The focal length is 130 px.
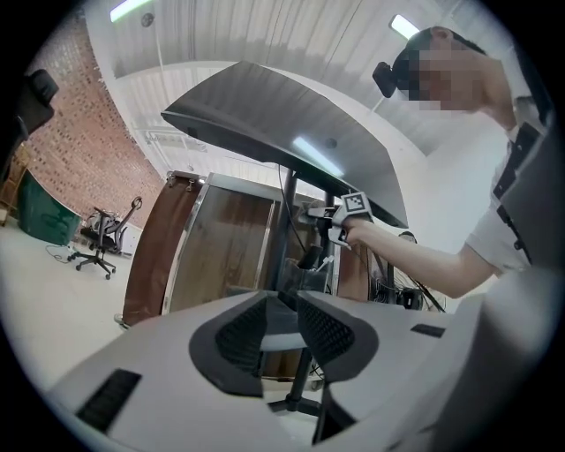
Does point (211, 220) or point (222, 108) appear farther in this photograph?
point (211, 220)

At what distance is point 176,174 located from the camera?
2.371 feet

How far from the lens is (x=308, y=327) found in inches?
3.60

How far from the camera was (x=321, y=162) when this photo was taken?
0.48 metres

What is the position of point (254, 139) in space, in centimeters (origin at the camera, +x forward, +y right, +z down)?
(38.5, -9.0, -27.5)

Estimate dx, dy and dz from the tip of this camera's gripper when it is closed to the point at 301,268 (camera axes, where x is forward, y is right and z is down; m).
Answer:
(0.205, 0.039, 0.056)

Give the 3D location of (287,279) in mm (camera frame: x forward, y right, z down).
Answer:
(332, 13, 144)

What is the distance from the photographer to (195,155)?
2.94 metres

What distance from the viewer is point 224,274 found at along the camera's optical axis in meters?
0.61

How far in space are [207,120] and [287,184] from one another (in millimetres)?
378

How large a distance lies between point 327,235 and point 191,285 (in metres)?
0.67

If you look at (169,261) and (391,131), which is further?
(391,131)

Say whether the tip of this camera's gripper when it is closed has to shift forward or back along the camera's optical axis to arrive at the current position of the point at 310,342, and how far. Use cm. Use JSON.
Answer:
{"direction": "back", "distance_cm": 2.3}

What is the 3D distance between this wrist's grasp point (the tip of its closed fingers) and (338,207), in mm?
326

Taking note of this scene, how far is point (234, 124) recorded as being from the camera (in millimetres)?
365

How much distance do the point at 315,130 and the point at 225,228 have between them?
67.3cm

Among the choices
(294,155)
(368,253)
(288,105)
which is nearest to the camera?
(294,155)

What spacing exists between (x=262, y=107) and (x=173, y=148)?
4.05m

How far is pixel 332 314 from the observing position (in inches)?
2.75

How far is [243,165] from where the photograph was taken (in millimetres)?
3095

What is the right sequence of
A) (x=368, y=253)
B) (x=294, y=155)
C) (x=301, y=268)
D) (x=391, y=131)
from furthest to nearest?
(x=391, y=131)
(x=368, y=253)
(x=294, y=155)
(x=301, y=268)

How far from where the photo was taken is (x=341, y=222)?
0.35m

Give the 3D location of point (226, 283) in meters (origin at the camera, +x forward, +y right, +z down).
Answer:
(0.602, -0.278, 0.297)

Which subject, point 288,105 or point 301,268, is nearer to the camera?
point 301,268

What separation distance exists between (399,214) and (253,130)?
37.82 inches

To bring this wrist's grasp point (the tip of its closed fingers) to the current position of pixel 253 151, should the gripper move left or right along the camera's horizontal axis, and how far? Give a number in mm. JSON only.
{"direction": "left", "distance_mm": 108}

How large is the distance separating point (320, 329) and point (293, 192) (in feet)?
1.70
